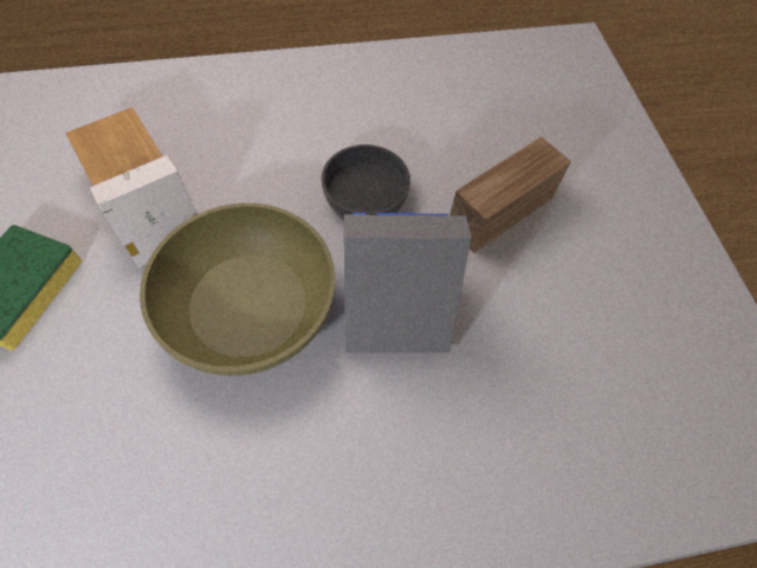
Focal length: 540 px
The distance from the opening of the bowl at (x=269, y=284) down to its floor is 4.1 cm.
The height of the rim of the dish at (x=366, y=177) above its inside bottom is 2.1 cm.
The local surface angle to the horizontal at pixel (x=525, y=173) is 0 deg.
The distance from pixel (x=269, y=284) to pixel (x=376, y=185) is 14.9 cm.
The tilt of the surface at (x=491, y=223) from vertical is 1 deg.
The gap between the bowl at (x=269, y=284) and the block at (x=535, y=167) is 12.3 cm.
